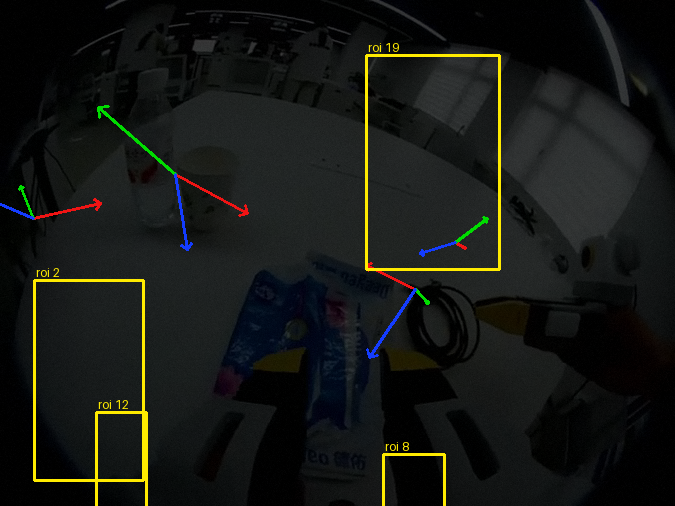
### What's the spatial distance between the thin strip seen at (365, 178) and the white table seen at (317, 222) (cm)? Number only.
22.0

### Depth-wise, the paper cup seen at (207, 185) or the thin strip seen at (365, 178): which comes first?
paper cup

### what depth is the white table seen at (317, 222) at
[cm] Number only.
31.3

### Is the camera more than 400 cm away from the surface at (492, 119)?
No

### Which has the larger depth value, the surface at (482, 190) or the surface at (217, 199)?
surface at (482, 190)

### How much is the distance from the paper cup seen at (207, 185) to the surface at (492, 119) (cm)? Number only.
346.5

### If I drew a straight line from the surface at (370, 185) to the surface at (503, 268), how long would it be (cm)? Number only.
41.4

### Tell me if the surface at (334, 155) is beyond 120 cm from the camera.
No

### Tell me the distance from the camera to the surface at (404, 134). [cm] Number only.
282.4

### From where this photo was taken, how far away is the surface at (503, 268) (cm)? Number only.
48.8

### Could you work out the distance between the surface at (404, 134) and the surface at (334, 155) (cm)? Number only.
287.3

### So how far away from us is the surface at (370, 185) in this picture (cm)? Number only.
46.5

